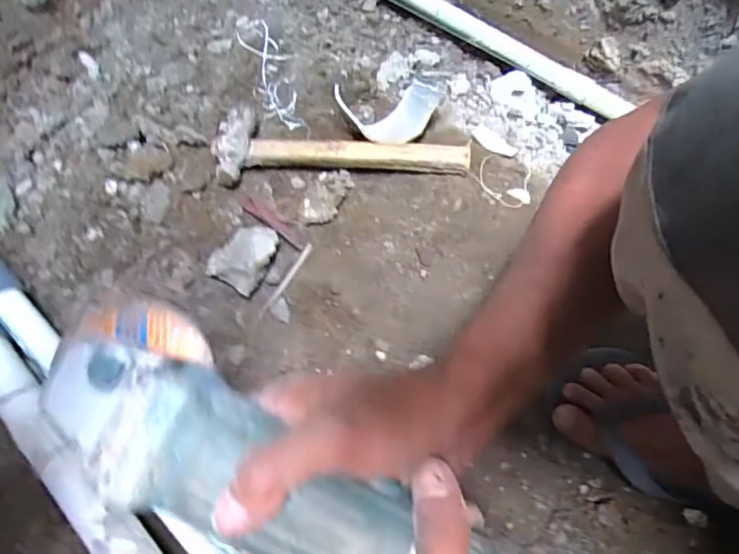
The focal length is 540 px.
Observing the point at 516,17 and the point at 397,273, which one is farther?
the point at 516,17

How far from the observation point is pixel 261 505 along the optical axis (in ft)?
0.75

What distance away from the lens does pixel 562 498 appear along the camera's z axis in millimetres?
506

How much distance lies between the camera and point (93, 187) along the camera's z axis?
2.193ft

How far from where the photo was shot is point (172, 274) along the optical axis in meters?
0.62

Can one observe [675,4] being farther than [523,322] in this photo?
Yes

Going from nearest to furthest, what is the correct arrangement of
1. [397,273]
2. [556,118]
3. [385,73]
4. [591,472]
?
1. [591,472]
2. [397,273]
3. [556,118]
4. [385,73]

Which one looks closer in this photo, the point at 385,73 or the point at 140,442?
the point at 140,442

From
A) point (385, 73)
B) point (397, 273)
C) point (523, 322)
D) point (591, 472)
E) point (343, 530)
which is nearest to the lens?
point (343, 530)

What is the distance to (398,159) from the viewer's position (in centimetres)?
66.3

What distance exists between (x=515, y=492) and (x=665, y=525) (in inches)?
5.05

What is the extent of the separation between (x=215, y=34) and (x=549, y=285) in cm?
71.4

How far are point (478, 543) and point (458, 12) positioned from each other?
0.69m

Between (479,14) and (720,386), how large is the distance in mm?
692

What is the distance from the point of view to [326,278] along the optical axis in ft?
2.07

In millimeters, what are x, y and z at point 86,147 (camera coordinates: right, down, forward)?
(-366, -167, 700)

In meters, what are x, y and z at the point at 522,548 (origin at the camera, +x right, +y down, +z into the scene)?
(0.138, 0.244, 0.485)

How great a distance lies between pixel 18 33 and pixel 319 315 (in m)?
0.58

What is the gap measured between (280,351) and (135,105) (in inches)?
16.13

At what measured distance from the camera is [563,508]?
1.647 ft

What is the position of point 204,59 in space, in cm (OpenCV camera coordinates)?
(-23.9, -31.4, 78.1)

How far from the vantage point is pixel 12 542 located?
0.52 metres

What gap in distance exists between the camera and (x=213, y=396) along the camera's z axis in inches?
10.33
